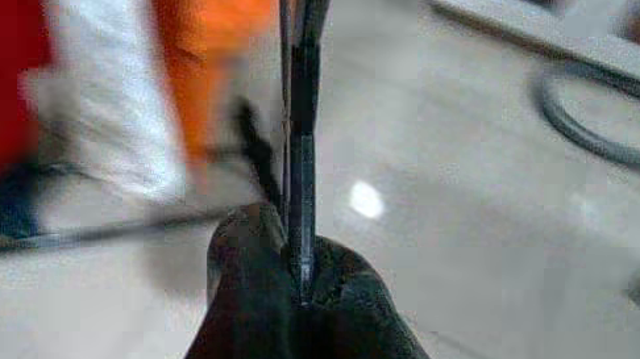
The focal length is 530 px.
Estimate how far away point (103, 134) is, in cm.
42.1
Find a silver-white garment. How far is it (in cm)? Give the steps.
Pixel: (115, 104)
Edge pixels: (60, 64), (156, 44)
Apparent size = sqrt((156 - 60)**2 + (64 - 44)**2) = 98 px
Physical size ~ 7.1 cm
Distance from the camera = focal length * physical size / apparent size = 530 * 7.1 / 98 = 38.4 cm
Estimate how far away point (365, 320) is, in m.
0.068
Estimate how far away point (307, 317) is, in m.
0.071
